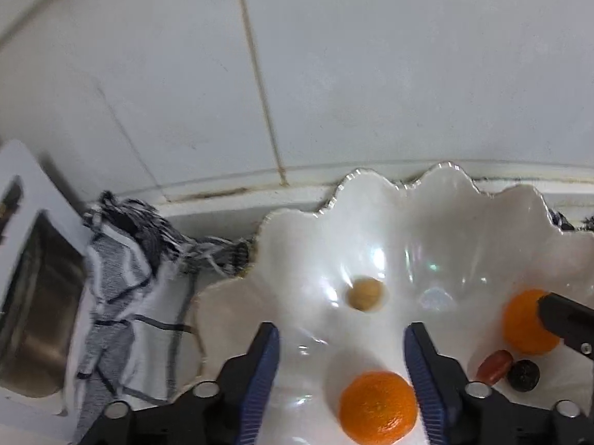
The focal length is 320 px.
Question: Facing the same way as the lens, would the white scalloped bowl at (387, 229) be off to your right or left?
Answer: right

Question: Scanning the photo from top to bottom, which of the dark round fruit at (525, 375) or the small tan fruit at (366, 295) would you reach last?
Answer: the dark round fruit

